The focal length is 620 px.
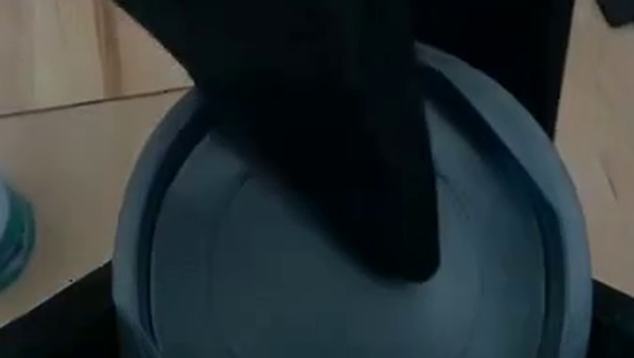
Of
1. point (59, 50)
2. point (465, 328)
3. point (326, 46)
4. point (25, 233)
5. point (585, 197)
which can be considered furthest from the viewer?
point (59, 50)

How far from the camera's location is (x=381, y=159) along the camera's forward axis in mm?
73

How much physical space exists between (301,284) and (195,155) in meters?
0.024

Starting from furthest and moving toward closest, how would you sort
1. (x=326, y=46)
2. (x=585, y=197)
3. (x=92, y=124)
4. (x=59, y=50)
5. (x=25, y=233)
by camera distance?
1. (x=59, y=50)
2. (x=585, y=197)
3. (x=92, y=124)
4. (x=25, y=233)
5. (x=326, y=46)

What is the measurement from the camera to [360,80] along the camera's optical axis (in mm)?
66

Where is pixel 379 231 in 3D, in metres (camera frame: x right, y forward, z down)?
(0.008, 0.081, 0.007)

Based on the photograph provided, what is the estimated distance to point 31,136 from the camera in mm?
313

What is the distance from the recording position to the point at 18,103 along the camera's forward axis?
37.4 centimetres

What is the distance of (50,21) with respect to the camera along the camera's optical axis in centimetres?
40.0

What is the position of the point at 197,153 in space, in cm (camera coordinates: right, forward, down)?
(-1.7, 8.9, -0.4)

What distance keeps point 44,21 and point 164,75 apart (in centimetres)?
9.5

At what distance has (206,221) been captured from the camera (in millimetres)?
87

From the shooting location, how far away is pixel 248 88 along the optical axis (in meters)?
0.077

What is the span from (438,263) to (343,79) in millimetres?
33

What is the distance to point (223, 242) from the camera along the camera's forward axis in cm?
8.7

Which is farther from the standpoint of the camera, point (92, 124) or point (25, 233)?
point (92, 124)

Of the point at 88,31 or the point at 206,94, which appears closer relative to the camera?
the point at 206,94

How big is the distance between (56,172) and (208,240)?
0.814 feet

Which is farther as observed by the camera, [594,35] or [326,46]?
[594,35]

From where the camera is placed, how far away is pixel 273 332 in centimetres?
8.5

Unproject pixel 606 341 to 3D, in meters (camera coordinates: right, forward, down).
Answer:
(0.036, 0.079, 0.020)

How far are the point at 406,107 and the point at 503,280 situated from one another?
0.100 feet

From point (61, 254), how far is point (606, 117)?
1.047 feet
